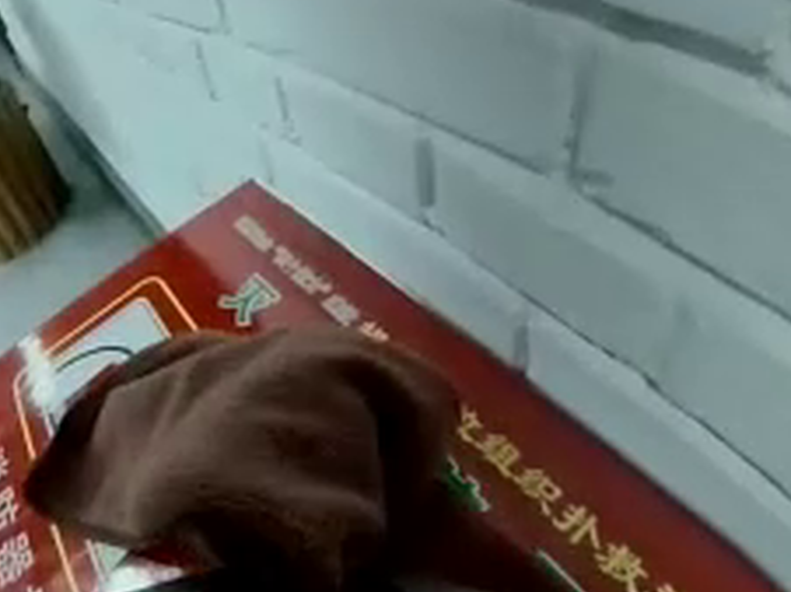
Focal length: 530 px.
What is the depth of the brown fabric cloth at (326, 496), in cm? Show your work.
True size ≈ 5.2 cm
Opposite edges: (293, 587), (382, 344)
Size in the image = √((382 − 293)² + (587 − 344)²) = 259 px
Depth = focal length × true size / size in the image = 530 × 5.2 / 259 = 10.6 cm
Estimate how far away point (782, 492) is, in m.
0.139
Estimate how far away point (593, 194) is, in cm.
14.3
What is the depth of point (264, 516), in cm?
9.5
